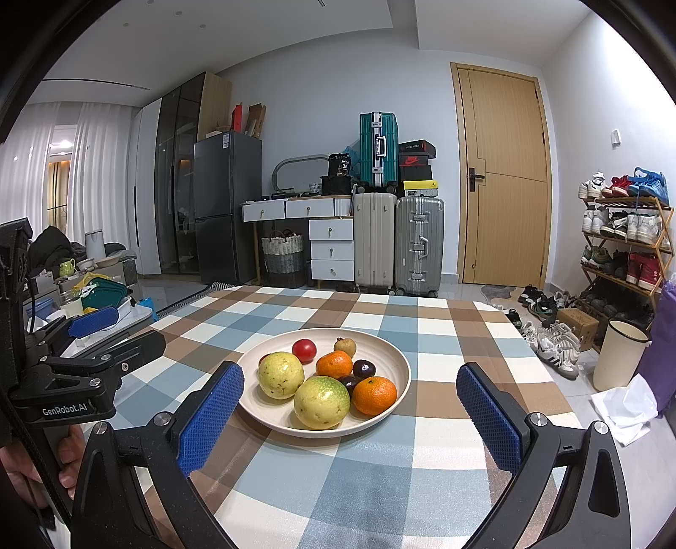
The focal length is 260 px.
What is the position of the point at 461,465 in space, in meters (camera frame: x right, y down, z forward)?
(0.101, 0.158, 0.182)

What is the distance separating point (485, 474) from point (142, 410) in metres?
0.381

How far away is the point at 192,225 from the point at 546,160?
4016 millimetres

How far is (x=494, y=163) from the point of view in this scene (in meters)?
2.064

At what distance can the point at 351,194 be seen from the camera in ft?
6.721

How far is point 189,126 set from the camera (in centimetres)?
217.0

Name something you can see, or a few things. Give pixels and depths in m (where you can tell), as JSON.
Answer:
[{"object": "shoe rack", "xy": [625, 249]}, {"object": "small brown fruit", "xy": [344, 346]}, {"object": "fridge", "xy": [224, 211], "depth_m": 2.236}, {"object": "cream plate", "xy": [397, 359], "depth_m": 0.329}]

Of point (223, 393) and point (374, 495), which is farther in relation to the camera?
point (374, 495)

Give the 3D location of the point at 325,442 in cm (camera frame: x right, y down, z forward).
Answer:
(-2.4, 14.4, 22.0)

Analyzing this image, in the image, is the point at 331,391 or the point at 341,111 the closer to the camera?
the point at 331,391

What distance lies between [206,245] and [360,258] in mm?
1645

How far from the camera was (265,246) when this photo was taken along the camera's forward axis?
2305mm

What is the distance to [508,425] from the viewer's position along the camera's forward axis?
6.3 cm

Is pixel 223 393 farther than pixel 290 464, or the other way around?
pixel 290 464

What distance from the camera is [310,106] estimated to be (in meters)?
2.244

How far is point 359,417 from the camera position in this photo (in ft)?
0.806

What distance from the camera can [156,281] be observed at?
269.6cm

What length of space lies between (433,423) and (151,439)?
0.259 m
